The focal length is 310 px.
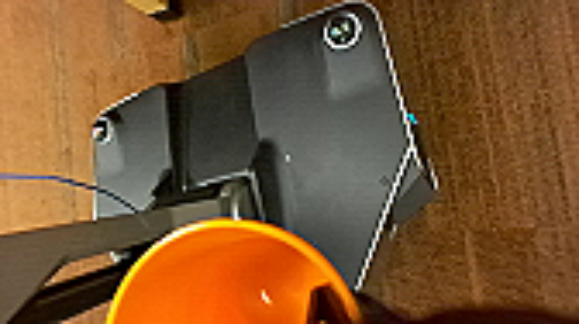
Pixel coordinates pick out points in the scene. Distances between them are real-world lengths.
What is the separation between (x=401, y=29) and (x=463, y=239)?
1.559 ft

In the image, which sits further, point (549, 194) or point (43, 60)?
point (43, 60)

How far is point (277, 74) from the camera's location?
50.7 centimetres

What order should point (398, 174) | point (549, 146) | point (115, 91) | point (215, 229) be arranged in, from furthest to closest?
point (115, 91) > point (549, 146) > point (398, 174) > point (215, 229)

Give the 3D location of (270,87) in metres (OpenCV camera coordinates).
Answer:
(-0.030, -0.122, 0.510)

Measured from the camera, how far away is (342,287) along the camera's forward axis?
0.390 ft

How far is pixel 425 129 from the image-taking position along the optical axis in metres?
0.675

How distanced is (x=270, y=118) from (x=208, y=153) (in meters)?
0.156

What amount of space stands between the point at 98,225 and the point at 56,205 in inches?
46.29

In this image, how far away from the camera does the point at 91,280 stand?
11.07 inches

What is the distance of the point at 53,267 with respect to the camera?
0.767ft

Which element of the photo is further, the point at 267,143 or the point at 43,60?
the point at 43,60

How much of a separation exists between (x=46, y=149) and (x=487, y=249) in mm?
1510

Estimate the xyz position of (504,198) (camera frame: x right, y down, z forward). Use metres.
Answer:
(0.435, 0.073, 0.625)

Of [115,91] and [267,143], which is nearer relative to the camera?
[267,143]

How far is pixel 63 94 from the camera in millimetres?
1180

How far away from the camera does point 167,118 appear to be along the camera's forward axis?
1.992ft

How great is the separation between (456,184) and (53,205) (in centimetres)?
138.1

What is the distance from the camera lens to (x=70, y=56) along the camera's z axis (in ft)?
3.802

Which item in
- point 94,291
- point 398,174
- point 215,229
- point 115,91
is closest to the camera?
point 215,229

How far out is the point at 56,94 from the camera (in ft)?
3.933

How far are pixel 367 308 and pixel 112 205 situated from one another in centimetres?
67.1

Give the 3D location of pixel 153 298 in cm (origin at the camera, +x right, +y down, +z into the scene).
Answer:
(-6.1, 6.1, 14.0)
